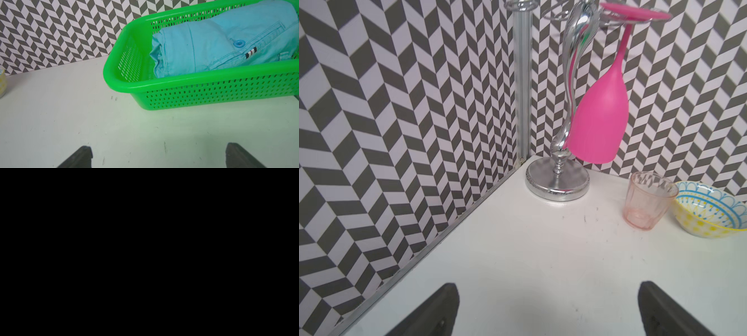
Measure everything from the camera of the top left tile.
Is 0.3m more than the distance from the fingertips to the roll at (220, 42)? yes
